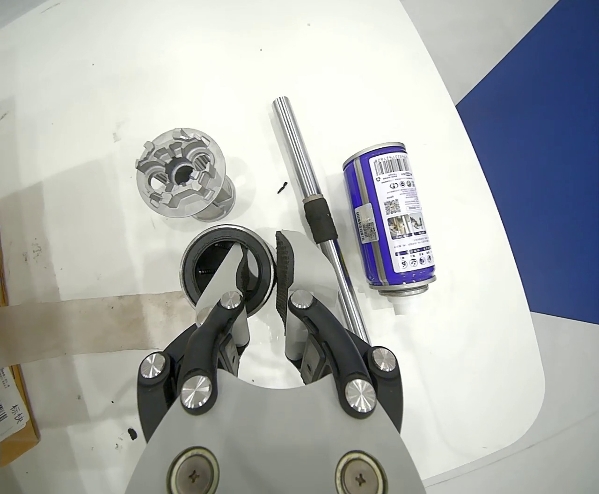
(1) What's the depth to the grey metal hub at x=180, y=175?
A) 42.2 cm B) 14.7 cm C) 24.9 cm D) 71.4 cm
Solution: B) 14.7 cm
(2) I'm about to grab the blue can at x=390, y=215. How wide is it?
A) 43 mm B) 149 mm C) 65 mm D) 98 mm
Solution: A) 43 mm
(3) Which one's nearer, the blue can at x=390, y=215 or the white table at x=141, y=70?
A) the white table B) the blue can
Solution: B) the blue can
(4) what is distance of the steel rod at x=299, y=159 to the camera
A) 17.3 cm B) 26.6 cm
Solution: A) 17.3 cm
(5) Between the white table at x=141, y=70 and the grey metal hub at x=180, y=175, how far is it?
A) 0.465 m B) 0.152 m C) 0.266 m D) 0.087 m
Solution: B) 0.152 m
